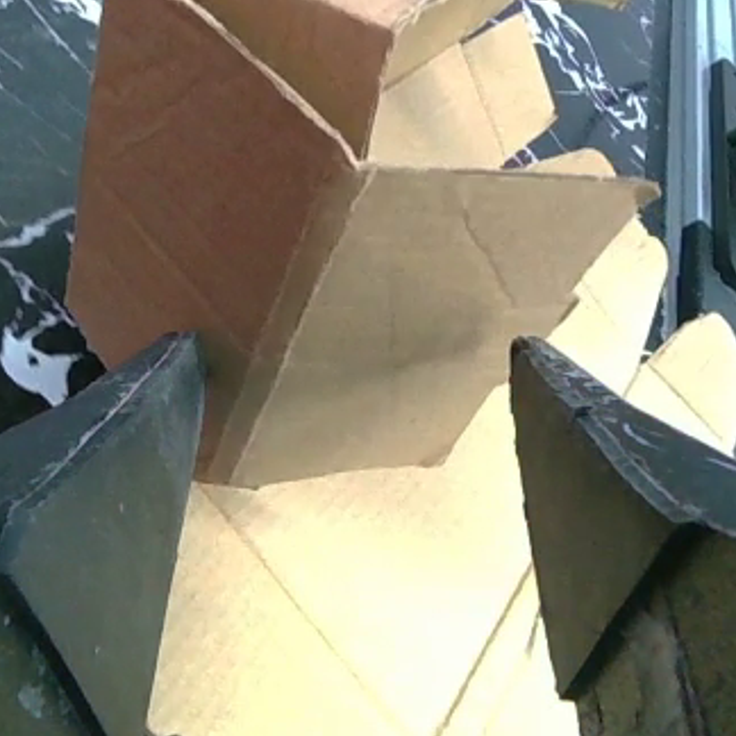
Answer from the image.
1. Gripper fingertips to the box @ <300, 201>, straight line: at most 6 centimeters?
Yes
2. If the gripper picked up the cardboard @ <355, 634>, would it bring it closer to the camera or farther from the camera to place it at the box @ <300, 201>?
Closer
